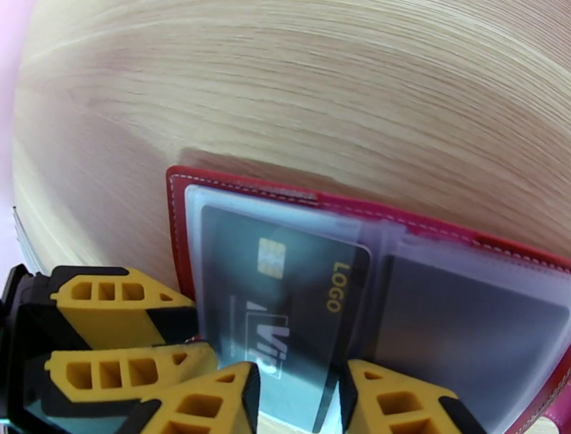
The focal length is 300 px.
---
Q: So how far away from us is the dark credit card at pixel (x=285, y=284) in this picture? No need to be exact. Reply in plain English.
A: Along the camera's viewing axis, the dark credit card at pixel (x=285, y=284) is 86 mm out.
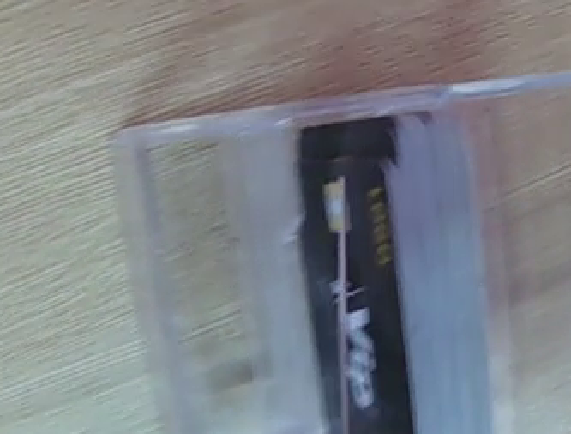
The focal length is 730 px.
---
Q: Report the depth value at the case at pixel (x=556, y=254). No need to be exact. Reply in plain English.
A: The case at pixel (x=556, y=254) has a depth from the camera of 205 mm.
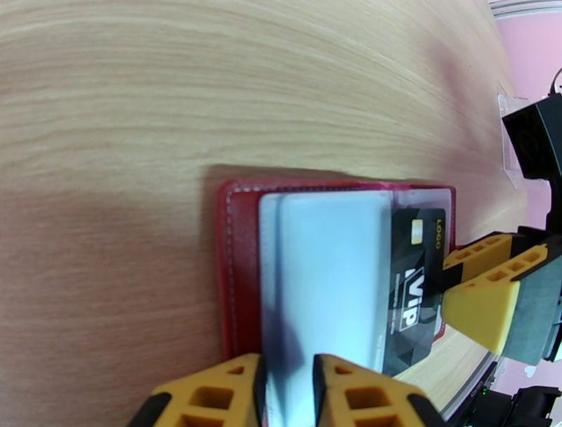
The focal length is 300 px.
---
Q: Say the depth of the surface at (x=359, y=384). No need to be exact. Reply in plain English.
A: From where the picture was taken, the surface at (x=359, y=384) is about 69 mm away.
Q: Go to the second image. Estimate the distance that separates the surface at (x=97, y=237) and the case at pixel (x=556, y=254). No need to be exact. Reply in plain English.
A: The estimated distance from the case at pixel (x=556, y=254) to the surface at (x=97, y=237) is 136 mm.
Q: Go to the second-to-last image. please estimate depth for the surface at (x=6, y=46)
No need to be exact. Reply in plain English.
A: The distance from the camera to the surface at (x=6, y=46) comes out to 201 mm.
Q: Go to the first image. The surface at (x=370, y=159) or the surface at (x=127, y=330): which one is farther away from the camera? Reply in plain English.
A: Between the surface at (x=127, y=330) and the surface at (x=370, y=159), the one that lies farther from the camera is the surface at (x=127, y=330).
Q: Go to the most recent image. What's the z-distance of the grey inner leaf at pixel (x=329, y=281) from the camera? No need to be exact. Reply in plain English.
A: The range from the camera to the grey inner leaf at pixel (x=329, y=281) is 100 mm.
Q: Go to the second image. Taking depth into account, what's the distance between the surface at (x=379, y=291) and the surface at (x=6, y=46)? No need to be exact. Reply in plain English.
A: The real-world distance between the surface at (x=379, y=291) and the surface at (x=6, y=46) is approximately 135 mm.
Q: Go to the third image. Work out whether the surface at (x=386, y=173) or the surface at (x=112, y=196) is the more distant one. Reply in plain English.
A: Of the surface at (x=386, y=173) and the surface at (x=112, y=196), the one sitting further away is the surface at (x=386, y=173).
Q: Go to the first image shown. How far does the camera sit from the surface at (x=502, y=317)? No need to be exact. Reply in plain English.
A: The distance from the camera to the surface at (x=502, y=317) is 61 mm.
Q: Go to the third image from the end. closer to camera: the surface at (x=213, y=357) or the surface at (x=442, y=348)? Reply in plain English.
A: From the camera's viewpoint, the closer of the surface at (x=213, y=357) and the surface at (x=442, y=348) is the surface at (x=442, y=348).
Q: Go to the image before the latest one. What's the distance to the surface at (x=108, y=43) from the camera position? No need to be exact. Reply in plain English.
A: The distance from the camera to the surface at (x=108, y=43) is 201 mm.
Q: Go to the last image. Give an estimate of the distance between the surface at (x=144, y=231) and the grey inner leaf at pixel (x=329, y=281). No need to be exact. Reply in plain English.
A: The surface at (x=144, y=231) and the grey inner leaf at pixel (x=329, y=281) sit about 63 mm from each other.
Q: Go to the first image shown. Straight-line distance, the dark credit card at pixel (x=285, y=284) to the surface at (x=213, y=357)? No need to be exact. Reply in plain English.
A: A string stretched from the dark credit card at pixel (x=285, y=284) to the surface at (x=213, y=357) would measure 45 mm.
